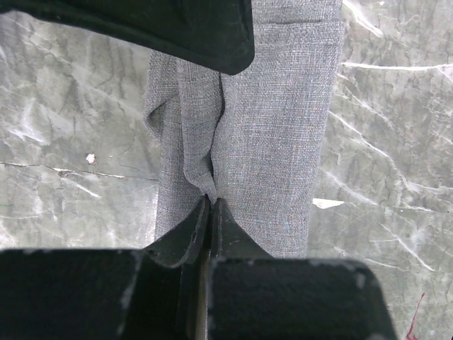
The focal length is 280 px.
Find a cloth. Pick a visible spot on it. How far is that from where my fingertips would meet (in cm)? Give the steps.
Where the fingertips would meet: at (214, 204), depth: about 14.9 cm
Cloth: at (239, 137), depth: about 14.2 cm
Ahead = object depth - fingertip depth = 14.2 - 14.9 = -0.7 cm
Right of the fingertips: about 1.3 cm
Down from the fingertips: about -3.5 cm
Total distance = sqrt(ahead^2 + right^2 + down^2) = sqrt((-0.7)^2 + 1.3^2 + (-3.5)^2) = 3.8 cm
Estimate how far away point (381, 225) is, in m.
0.174
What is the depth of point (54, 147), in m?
0.153
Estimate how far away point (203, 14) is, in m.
0.084
